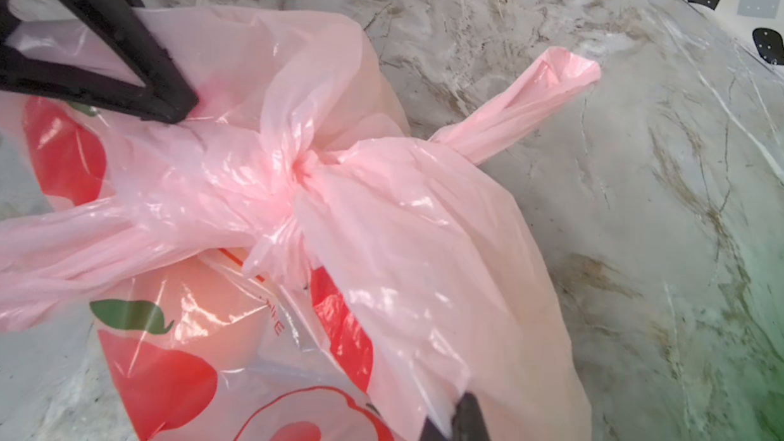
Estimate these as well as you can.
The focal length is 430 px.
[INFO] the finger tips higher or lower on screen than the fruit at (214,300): lower
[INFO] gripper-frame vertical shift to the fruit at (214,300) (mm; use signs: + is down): 34
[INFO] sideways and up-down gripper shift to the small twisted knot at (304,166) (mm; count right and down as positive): -49, -25
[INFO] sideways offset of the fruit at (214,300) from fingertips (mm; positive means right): -96
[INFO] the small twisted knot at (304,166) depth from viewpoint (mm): 144
